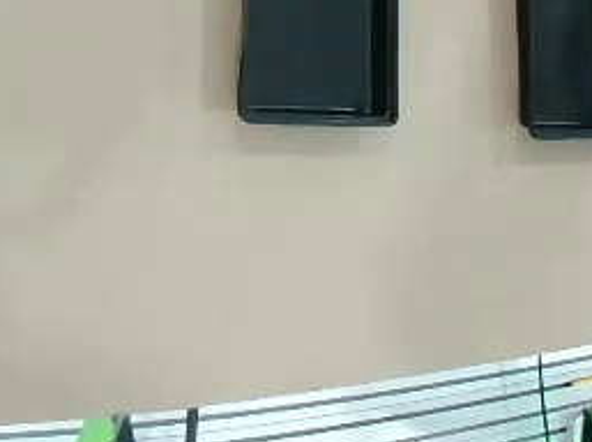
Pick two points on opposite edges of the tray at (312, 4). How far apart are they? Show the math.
True span ≈ 12.8 cm
Endpoints: (246, 4), (398, 6)
Apparent span = √((398 − 246)² + (6 − 4)²) = 152 px
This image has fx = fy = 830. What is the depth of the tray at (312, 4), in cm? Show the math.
Distance = focal length × true span ÷ apparent span = 830 × 12.8 ÷ 152 = 69.9 cm
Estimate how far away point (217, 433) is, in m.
0.79
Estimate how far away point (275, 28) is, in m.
0.66
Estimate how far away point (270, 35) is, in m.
0.66
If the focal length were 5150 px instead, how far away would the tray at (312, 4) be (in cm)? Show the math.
Distance = focal length × true span ÷ apparent span = 5150 × 12.8 ÷ 152 = 433.7 cm
